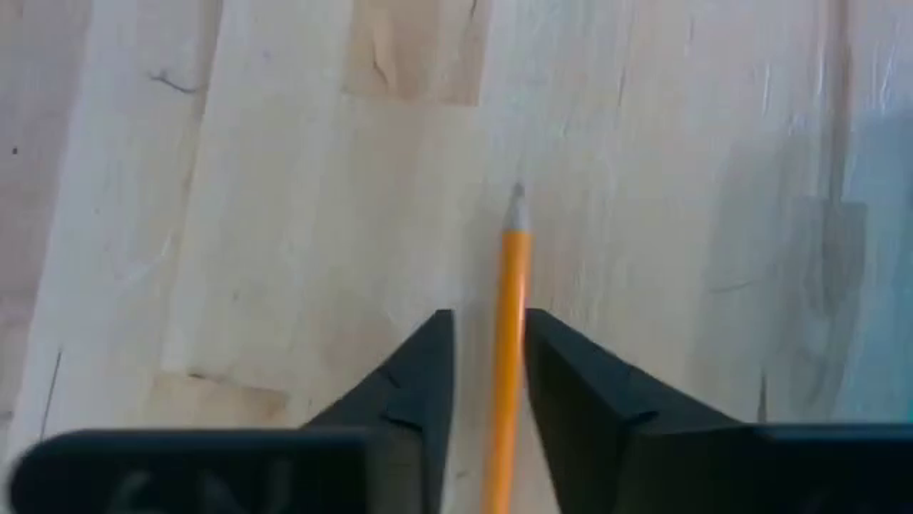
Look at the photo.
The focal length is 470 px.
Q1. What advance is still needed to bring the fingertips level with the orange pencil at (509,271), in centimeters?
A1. 2.1 centimeters

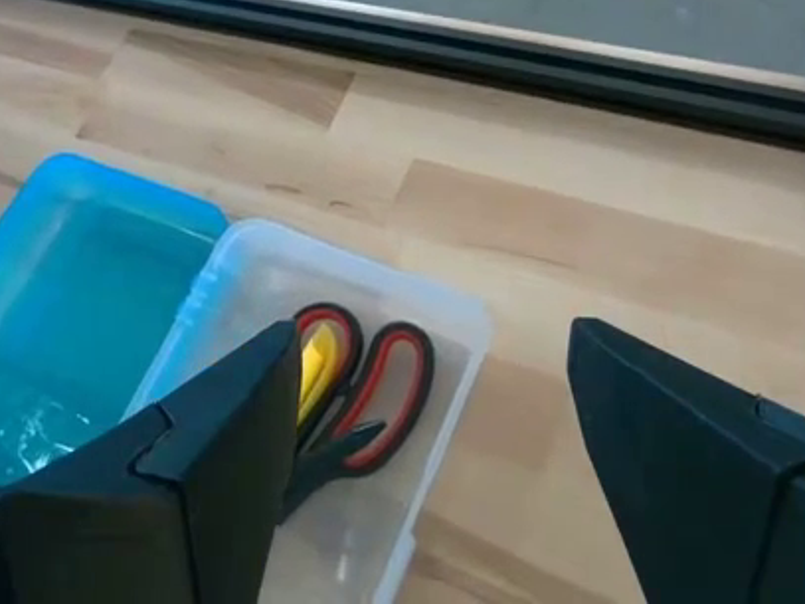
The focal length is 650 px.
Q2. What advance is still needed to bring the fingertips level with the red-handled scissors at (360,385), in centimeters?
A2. 14.9 centimeters

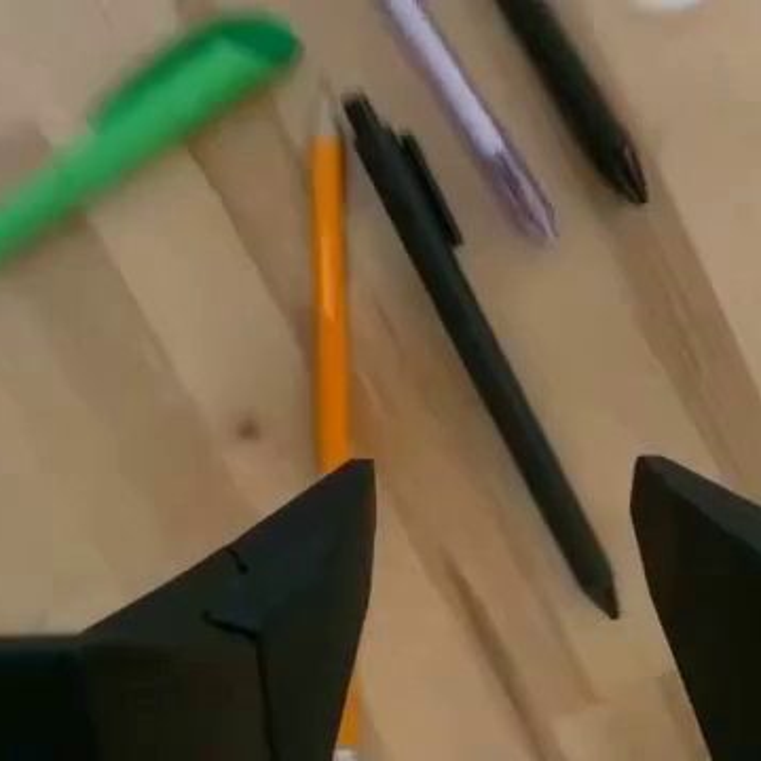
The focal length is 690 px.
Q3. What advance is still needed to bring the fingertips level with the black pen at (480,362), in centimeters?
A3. 6.1 centimeters

